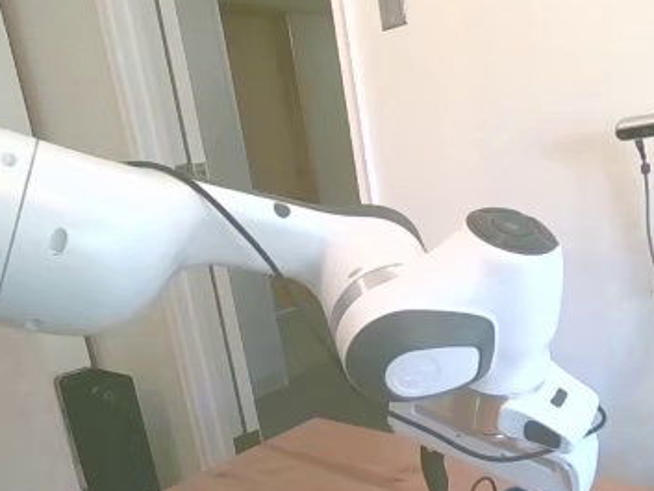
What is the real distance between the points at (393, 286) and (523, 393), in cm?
14.5
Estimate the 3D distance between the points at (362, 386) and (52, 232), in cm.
22.7
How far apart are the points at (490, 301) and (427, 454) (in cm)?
24.3
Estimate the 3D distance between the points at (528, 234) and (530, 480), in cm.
23.7
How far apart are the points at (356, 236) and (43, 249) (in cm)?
24.2
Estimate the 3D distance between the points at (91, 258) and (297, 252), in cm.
19.7
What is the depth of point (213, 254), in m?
0.538
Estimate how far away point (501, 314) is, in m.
0.524
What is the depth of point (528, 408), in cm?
58.3
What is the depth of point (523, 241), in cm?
51.0
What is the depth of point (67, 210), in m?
0.388
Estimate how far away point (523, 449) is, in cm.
63.0
